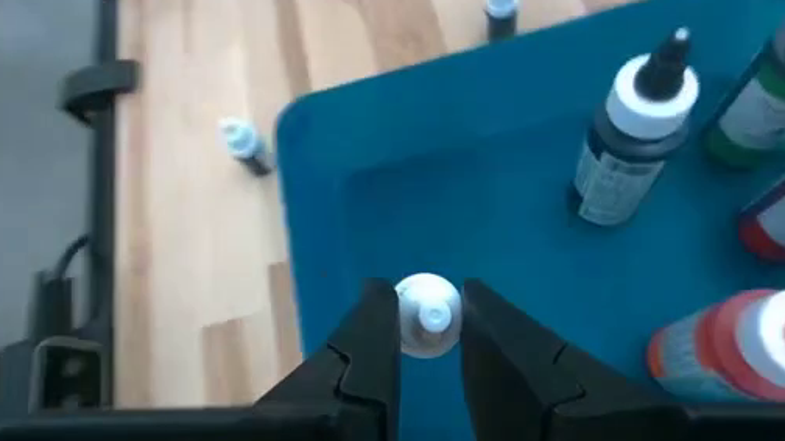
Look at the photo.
If you swept your gaze across the photo from one side edge to the other, which edge, left or right, should you start from to reach the small bottle at (637, 131) as early as possible?
Right

If the small bottle at (637, 131) were pushed a little toward the right edge of the frame, would it get farther from the centre?
Yes

